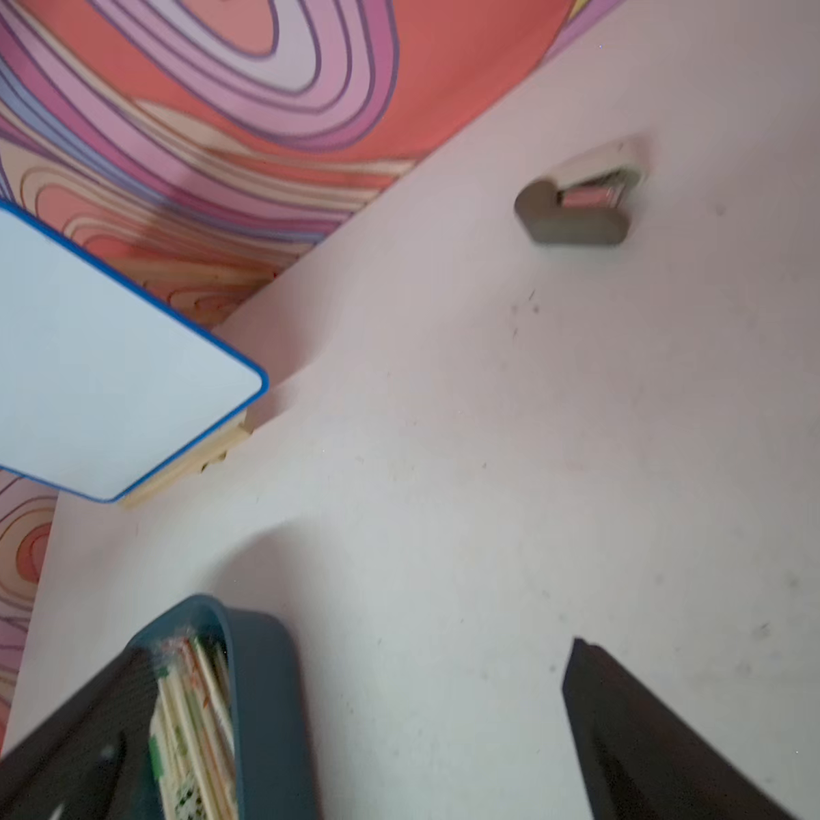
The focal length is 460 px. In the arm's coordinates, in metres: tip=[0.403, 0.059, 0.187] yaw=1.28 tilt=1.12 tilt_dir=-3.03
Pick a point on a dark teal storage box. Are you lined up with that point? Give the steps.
Dark teal storage box: at (275, 773)
Spot straight below the gripper: (602, 683)
Error right in the image: about -0.188 m
Error up in the image: about -0.045 m
Image right, in the arm's axes = (cos(yaw), sin(yaw)) = (cos(1.28), sin(1.28)) = (0.287, 0.958)
Image up, in the arm's axes = (-sin(yaw), cos(yaw)) = (-0.958, 0.287)
Move = error right * image right + error up * image up = -0.188 * (0.287, 0.958) + (-0.045) * (-0.958, 0.287) = (-0.011, -0.193) m
New position = tip + move = (0.403, 0.059) + (-0.011, -0.193) = (0.392, -0.134) m
Length of the move = sqrt((-0.011)^2 + (-0.193)^2) = 0.193 m
Lined up (within 0.02 m)? 0.193 >= 0.02, so no
